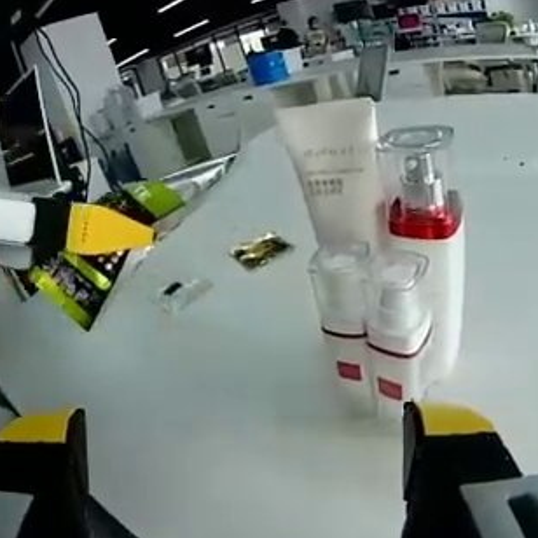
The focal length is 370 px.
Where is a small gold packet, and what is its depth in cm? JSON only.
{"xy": [257, 252], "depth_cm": 45.5}
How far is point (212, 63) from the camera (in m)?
5.218
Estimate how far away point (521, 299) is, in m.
0.241
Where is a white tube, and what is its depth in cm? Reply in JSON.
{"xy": [327, 135], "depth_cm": 19.0}
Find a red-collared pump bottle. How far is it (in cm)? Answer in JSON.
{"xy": [425, 213], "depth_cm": 16.7}
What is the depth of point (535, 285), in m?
0.246
